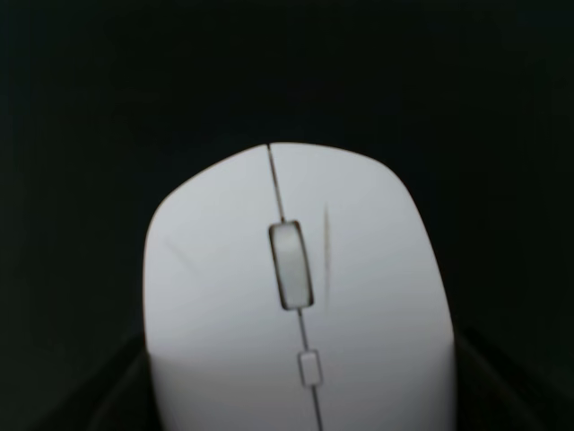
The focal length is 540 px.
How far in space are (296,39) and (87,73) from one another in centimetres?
6.4

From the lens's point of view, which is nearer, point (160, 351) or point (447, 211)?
point (160, 351)

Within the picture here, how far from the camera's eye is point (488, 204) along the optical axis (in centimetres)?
17.6

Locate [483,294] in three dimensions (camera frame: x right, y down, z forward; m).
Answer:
(0.063, 0.025, 0.178)

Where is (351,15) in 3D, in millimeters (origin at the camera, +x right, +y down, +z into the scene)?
(19, -62, 169)

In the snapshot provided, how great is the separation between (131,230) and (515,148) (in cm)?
12.4

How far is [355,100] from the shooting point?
0.171 metres

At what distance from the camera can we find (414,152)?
0.569ft

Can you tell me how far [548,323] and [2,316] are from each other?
0.173 meters

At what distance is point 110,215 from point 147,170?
1.8 cm

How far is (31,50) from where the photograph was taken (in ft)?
0.542

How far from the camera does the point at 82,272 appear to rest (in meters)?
0.170

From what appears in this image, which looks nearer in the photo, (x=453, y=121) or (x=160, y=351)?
(x=160, y=351)

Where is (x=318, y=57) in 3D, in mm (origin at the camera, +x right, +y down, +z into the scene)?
(9, -49, 170)

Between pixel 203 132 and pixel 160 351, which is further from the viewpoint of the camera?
pixel 203 132

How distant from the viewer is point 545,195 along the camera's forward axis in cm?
17.7

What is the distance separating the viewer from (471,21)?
17.2 cm

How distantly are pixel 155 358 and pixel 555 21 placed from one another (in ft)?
0.516

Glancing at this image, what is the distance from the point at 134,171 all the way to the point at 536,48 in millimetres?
132

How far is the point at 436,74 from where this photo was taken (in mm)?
172

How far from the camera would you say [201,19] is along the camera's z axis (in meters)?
0.167
